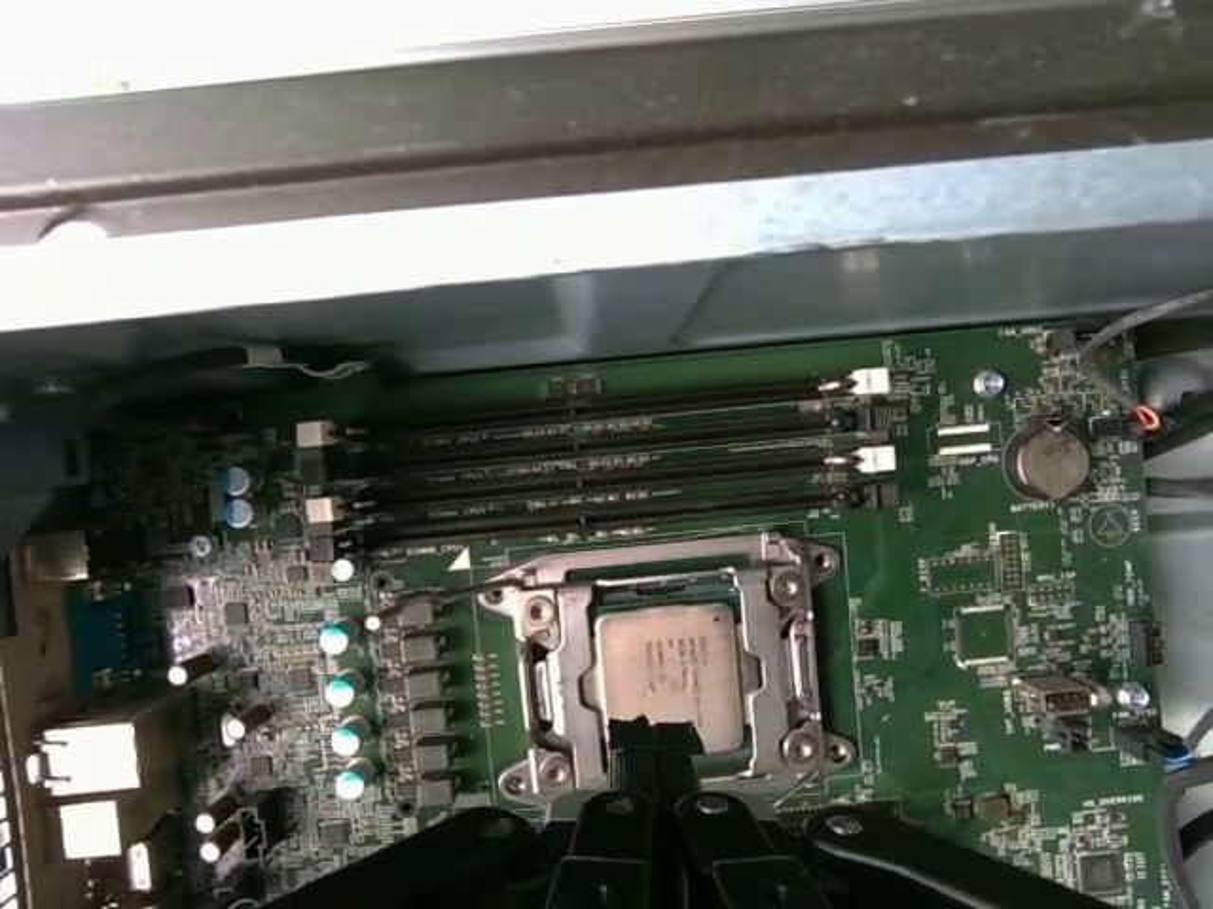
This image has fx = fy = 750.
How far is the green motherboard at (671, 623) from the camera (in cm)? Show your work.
Actual span ≈ 28.9 cm
Edges: (157, 632), (1151, 616)
Span in the image = √((1151 − 157)² + (632 − 616)²) = 994 px
Distance = focal length × actual span ÷ span in the image = 750 × 28.9 ÷ 994 = 21.8 cm
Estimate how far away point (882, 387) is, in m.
0.196
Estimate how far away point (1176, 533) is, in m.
0.231
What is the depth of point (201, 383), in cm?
18.5
